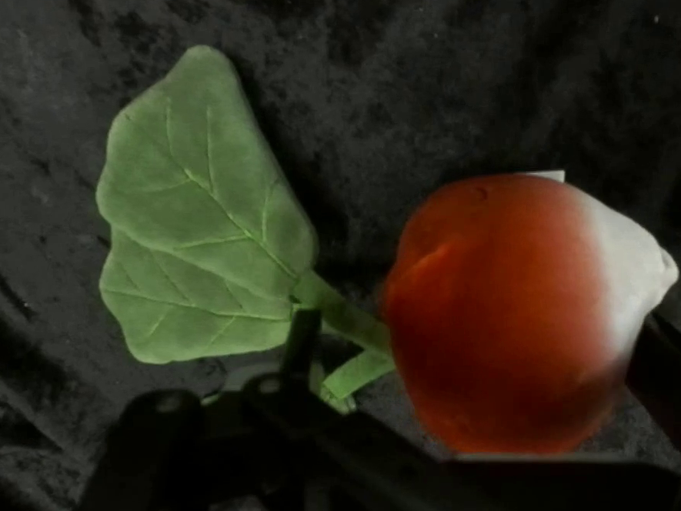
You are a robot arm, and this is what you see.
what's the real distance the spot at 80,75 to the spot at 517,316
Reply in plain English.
The spot at 517,316 lies at a distance from the spot at 80,75 of about 16 cm.
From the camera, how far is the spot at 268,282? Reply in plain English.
The camera depth at the spot at 268,282 is 18 cm.
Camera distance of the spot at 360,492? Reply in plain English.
The distance between the lens and the spot at 360,492 is 8 cm.
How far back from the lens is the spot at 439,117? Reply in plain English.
The spot at 439,117 has a depth from the camera of 17 cm.
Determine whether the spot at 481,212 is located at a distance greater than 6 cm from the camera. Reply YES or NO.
YES
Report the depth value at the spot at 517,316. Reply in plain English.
In camera coordinates, the spot at 517,316 has a depth of 13 cm.
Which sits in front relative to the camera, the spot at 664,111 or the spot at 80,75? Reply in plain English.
Between the spot at 664,111 and the spot at 80,75, the one closer to the camera is the spot at 664,111.
